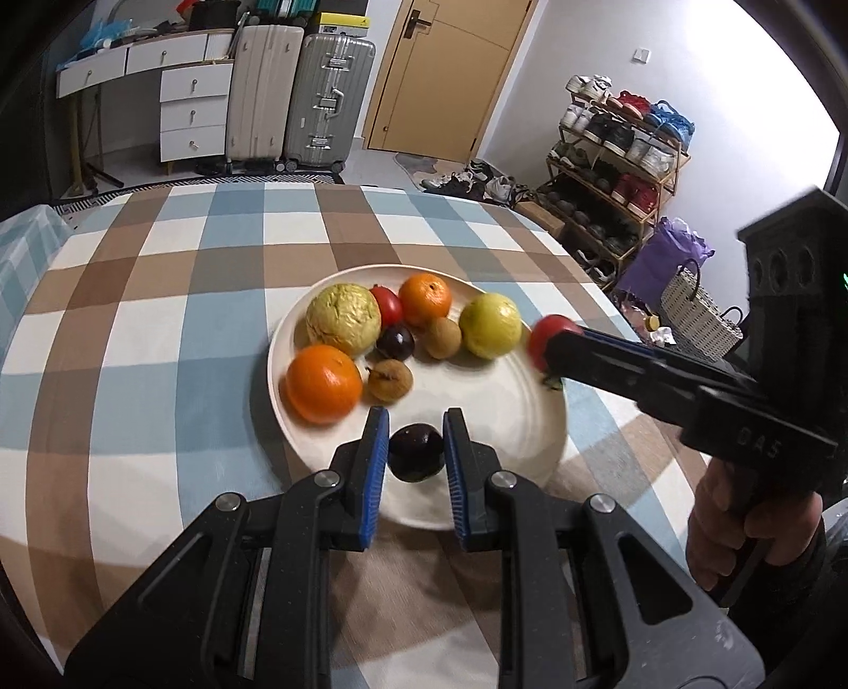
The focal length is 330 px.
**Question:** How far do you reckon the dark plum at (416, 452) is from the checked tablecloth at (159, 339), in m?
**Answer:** 0.260

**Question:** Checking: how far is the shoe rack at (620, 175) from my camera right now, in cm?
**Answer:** 159.6

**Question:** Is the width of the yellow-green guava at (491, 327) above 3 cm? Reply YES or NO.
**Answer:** YES

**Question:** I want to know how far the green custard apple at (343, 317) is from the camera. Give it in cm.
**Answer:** 24.3

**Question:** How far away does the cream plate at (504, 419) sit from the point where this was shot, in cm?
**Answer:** 28.4

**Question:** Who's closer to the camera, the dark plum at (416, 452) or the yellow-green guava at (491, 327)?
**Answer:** dark plum

